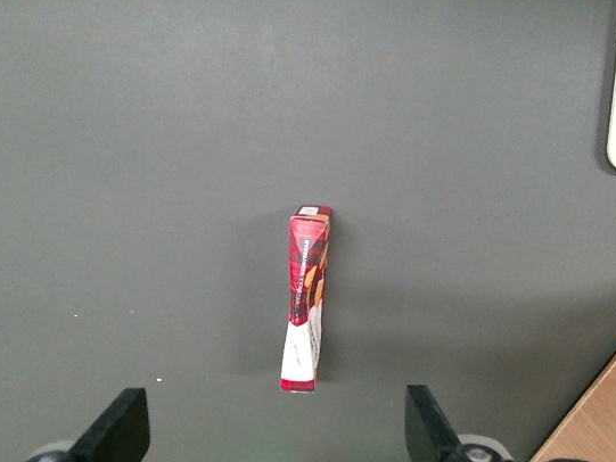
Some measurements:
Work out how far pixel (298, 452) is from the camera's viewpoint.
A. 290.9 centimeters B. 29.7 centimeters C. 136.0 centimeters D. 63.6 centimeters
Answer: D
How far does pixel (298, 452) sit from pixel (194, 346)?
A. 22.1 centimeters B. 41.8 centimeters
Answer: A
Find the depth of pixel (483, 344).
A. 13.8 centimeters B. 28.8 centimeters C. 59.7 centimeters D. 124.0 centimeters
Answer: C
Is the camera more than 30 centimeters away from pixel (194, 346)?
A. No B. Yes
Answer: B
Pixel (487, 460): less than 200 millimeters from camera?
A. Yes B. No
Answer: A
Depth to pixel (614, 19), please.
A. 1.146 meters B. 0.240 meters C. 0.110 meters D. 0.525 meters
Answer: D
